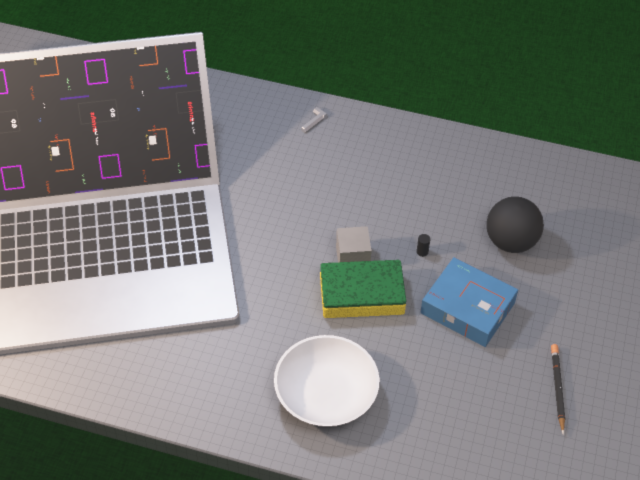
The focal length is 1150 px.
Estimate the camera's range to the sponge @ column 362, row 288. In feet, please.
4.3 ft
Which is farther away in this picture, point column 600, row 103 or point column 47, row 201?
point column 600, row 103
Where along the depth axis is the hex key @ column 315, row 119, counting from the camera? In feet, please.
4.9 ft
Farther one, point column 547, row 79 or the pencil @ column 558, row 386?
point column 547, row 79
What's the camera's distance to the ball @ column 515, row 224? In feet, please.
4.3 ft
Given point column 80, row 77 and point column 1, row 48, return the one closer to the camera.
point column 80, row 77
